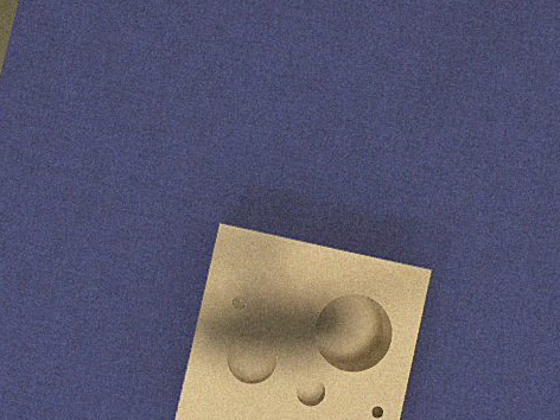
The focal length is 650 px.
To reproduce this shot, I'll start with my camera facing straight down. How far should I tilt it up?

around 4 deg

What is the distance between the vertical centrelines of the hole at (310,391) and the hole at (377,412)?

around 1 in

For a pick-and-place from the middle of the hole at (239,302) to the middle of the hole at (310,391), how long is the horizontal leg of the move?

around 2 in

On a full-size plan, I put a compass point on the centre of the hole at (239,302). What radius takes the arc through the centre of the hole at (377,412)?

around 3 in

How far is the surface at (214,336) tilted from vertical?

around 90 deg

